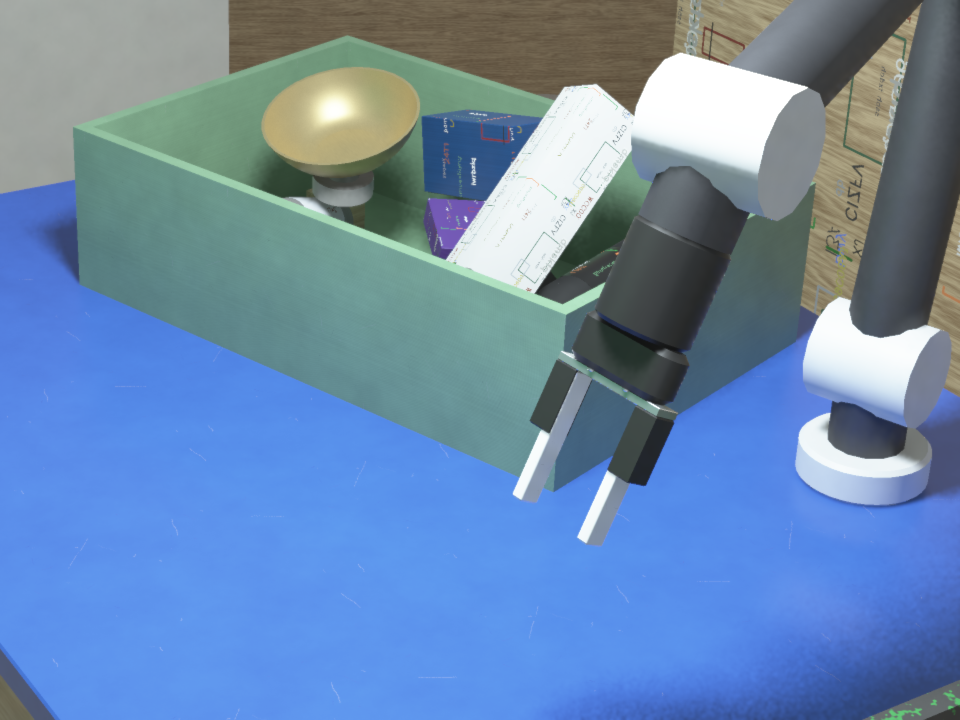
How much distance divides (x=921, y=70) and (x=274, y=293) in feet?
2.043

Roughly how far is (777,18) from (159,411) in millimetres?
733

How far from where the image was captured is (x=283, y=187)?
2.342 m

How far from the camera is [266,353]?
2013 millimetres

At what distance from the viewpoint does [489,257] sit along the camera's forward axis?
193.2 centimetres

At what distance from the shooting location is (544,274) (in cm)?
195.4

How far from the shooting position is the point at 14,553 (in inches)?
67.41

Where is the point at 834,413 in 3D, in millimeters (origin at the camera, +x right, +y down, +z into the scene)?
(307, 46, 1851)

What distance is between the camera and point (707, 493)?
1.847m

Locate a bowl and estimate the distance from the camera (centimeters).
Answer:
[341,121], 219.8 centimeters

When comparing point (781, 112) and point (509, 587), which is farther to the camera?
point (509, 587)

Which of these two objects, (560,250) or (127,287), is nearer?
(560,250)

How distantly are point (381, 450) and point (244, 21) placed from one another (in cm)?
342.8

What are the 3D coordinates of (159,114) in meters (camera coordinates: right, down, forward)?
(-0.323, -0.247, 2.153)

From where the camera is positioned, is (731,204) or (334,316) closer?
(731,204)

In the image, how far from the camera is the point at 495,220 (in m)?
1.950

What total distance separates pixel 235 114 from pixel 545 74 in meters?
3.134

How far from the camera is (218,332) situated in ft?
6.718
